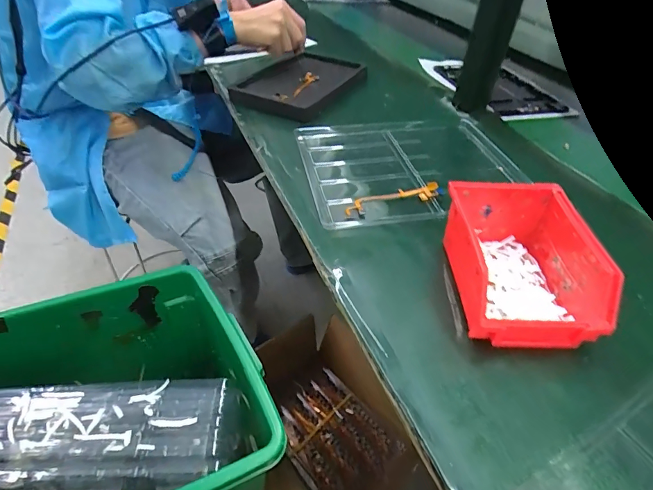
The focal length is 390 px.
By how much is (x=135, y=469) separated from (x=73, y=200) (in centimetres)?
69.5

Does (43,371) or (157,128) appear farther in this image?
(157,128)

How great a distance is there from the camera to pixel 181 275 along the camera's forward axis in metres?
0.561

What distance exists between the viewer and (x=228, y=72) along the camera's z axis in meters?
0.798

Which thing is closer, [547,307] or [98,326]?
[547,307]

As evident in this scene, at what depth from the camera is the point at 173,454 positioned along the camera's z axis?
422 mm

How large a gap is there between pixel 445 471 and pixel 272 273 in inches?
47.57

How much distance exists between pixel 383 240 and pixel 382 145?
21.3 cm

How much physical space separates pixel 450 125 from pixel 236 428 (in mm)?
572

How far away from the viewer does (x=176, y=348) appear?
0.641m

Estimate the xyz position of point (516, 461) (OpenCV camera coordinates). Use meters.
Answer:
(0.126, 0.144, 0.262)

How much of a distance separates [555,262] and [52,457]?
21.39 inches

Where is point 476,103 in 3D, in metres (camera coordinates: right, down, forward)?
(0.255, -0.241, 0.672)

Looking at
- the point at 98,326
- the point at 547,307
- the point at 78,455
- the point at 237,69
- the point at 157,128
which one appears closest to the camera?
the point at 547,307

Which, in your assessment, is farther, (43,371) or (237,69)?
(237,69)

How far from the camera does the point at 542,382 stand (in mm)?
306

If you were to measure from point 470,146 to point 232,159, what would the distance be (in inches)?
24.99

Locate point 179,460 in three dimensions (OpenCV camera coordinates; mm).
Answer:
(-156, 229, 418)

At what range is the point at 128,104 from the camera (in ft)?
2.302

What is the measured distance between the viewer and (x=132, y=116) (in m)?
0.886

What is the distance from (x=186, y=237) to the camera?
0.726m

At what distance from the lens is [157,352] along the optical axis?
0.636 metres

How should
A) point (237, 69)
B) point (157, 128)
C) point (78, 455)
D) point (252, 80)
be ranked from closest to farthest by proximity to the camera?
point (78, 455), point (252, 80), point (237, 69), point (157, 128)
